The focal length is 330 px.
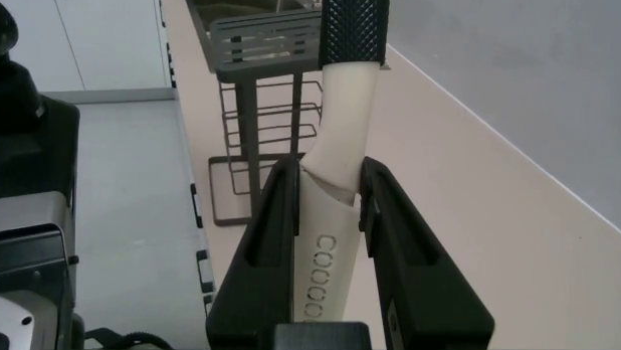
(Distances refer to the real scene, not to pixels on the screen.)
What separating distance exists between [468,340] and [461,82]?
0.778m

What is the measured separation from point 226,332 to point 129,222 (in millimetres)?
1387

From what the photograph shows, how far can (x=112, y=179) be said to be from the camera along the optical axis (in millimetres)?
1407

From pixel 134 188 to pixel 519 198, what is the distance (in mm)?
1383

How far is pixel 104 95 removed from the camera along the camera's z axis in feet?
5.620

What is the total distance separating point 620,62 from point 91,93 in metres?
2.014

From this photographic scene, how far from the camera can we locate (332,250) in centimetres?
12.2

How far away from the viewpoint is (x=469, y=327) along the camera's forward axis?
0.210ft

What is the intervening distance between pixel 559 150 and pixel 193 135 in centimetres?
62.0

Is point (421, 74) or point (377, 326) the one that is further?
point (421, 74)

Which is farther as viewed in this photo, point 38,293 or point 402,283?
point 38,293

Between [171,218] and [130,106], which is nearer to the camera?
[171,218]

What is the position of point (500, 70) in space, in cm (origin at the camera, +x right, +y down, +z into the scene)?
(37.9, -20.8, 65.6)

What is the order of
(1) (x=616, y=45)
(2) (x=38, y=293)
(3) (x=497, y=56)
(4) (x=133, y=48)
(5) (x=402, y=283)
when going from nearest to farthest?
(5) (x=402, y=283) → (2) (x=38, y=293) → (1) (x=616, y=45) → (3) (x=497, y=56) → (4) (x=133, y=48)

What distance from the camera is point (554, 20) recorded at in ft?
1.817

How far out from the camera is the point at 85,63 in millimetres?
1589

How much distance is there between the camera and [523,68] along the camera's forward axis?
0.614 metres

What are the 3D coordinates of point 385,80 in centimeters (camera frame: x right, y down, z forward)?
(15.5, -19.5, 68.5)

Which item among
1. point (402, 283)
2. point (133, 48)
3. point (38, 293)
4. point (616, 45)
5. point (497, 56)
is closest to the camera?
point (402, 283)

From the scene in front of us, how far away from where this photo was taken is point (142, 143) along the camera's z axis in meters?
1.575

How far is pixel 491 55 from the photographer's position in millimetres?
667

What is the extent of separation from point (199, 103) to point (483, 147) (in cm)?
48.8

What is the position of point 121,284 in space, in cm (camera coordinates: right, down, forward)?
(-63.4, 36.5, 108.5)
